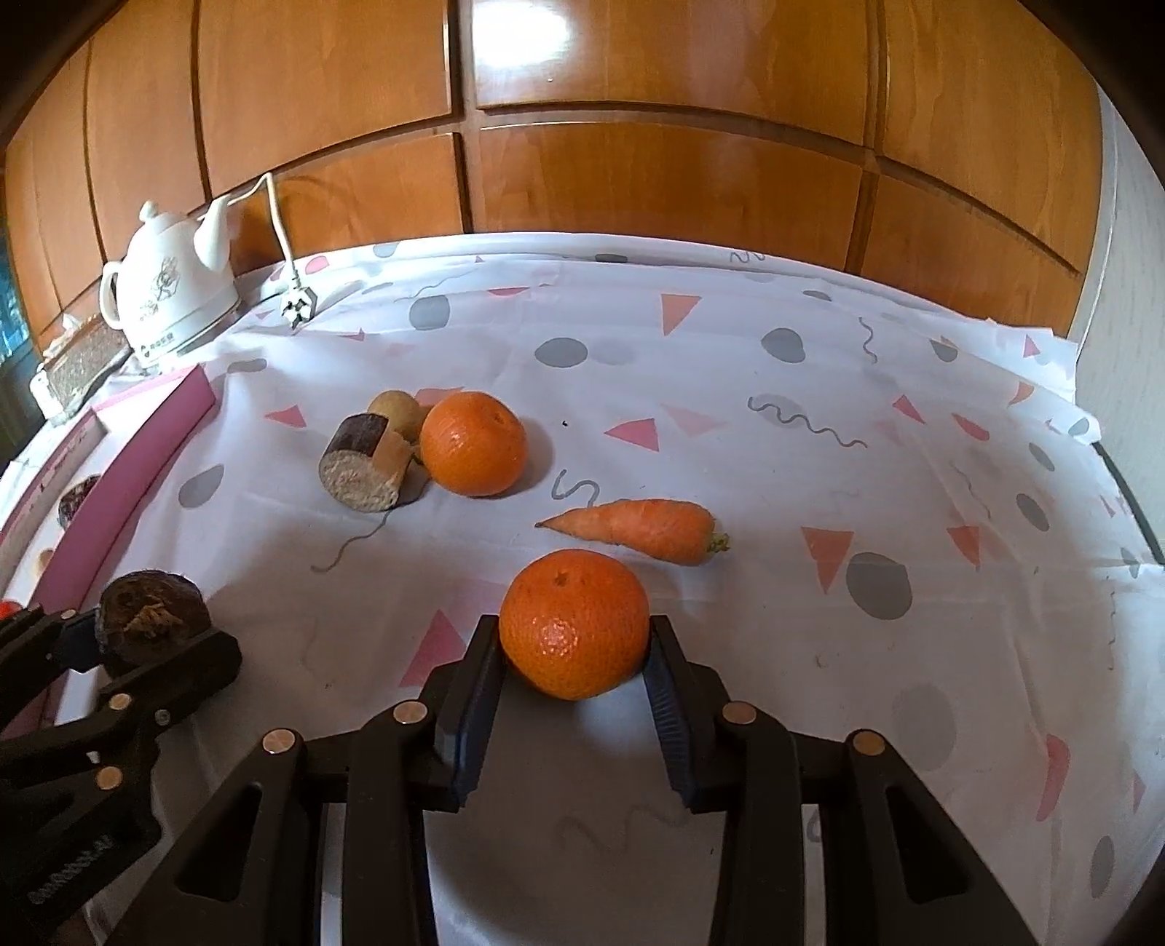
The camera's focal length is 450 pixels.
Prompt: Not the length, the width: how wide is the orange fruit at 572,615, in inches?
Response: 1.4

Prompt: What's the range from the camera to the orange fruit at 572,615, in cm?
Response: 9.8

